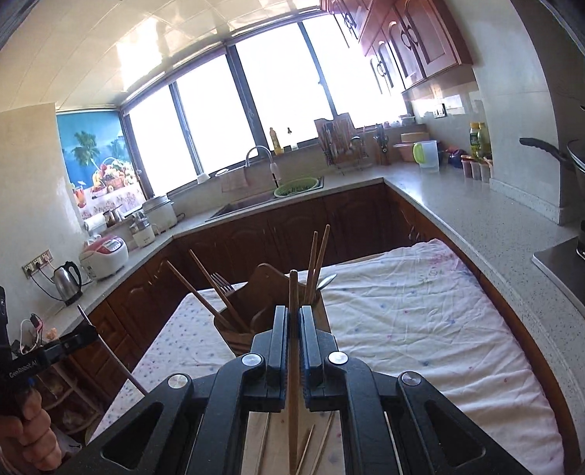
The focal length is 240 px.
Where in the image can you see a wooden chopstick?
[293,373]

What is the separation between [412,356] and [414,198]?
0.614 metres

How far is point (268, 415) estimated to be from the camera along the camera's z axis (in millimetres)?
277

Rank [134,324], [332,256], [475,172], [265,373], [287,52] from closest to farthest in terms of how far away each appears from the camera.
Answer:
1. [265,373]
2. [475,172]
3. [134,324]
4. [332,256]
5. [287,52]

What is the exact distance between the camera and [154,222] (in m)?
1.729

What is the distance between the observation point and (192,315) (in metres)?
0.594

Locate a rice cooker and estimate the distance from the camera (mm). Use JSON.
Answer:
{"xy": [105, 254], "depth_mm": 1031}

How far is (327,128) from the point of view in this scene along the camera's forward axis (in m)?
1.483

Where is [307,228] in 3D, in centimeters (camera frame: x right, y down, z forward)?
(8.6, -5.2, 140.0)

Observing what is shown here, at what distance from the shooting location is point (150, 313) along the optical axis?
1178mm

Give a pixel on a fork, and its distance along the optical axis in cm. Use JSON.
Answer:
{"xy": [220, 282], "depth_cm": 36.0}

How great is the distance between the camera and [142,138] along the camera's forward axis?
2.012 meters

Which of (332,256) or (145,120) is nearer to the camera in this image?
(332,256)

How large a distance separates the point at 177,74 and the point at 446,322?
258.6 cm

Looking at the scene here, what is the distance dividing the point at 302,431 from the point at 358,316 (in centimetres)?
23.7

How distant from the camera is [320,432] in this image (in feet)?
0.764

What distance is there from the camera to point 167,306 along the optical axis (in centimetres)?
133.1

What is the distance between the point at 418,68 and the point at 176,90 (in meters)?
2.080

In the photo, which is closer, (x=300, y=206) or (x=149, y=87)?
(x=300, y=206)

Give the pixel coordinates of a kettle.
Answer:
(68, 281)

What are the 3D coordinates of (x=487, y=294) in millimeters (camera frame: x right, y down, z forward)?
(390, 108, 351)
